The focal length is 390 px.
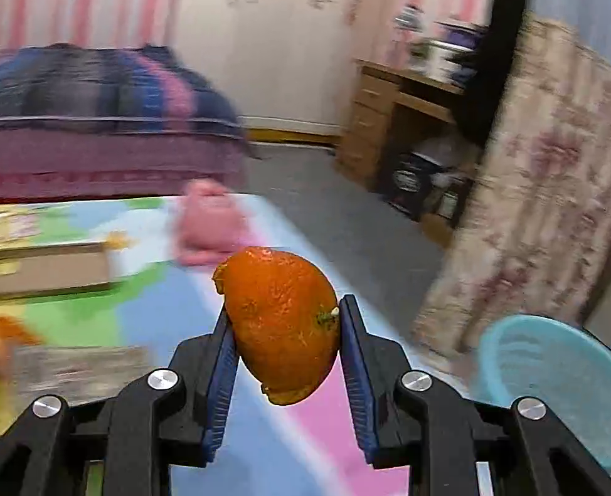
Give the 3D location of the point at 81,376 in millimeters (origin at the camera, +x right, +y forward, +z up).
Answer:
(-156, 230, -94)

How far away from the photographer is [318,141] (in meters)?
2.94

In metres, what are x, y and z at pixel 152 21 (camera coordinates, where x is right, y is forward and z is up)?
(-1.160, 2.422, 1.708)

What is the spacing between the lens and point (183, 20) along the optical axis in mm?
2038

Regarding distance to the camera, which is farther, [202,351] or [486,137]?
[486,137]

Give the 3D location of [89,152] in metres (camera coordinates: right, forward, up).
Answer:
(-0.613, 0.955, 0.263)

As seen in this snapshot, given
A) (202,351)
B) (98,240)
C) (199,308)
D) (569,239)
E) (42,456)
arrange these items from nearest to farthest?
(42,456) → (202,351) → (199,308) → (98,240) → (569,239)

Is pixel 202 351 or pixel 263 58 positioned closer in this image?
pixel 202 351

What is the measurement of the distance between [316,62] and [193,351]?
286.5 centimetres

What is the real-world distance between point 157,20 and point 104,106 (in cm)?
206.8

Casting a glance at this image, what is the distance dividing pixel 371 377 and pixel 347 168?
95.21 inches

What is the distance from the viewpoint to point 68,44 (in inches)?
86.00

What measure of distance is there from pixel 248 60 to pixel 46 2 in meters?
1.65

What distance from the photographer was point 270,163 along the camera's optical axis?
2.34 m

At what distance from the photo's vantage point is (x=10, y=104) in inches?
32.24

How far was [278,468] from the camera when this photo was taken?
245 millimetres

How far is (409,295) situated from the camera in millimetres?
1401

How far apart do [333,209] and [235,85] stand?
3.925ft

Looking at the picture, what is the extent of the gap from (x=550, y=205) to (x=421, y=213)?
1.10 meters

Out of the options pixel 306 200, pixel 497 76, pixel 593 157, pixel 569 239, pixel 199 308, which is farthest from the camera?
pixel 306 200

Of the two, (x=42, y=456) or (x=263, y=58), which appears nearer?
(x=42, y=456)

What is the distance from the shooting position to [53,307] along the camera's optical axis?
0.31 m

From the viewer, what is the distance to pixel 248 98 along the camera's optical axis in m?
2.53
